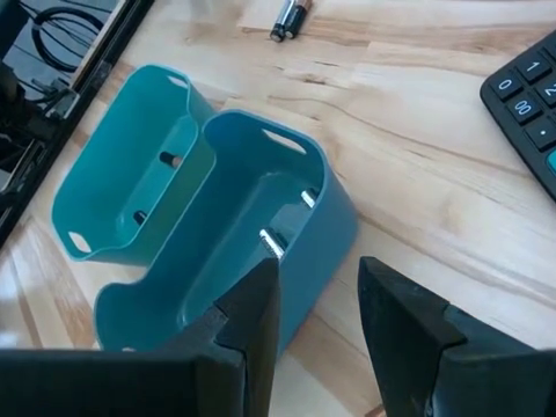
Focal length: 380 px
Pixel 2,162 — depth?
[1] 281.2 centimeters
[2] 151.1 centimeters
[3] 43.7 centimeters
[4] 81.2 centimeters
[4] 81.2 centimeters
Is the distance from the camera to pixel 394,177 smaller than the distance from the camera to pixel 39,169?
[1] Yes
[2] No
[1] Yes
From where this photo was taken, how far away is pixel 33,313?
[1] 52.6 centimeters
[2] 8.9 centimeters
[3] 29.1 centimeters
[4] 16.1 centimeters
[1] 52.6 centimeters
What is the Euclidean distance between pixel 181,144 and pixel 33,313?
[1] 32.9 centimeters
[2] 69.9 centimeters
[1] 32.9 centimeters
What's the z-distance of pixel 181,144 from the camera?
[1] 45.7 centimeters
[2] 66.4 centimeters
[1] 45.7 centimeters
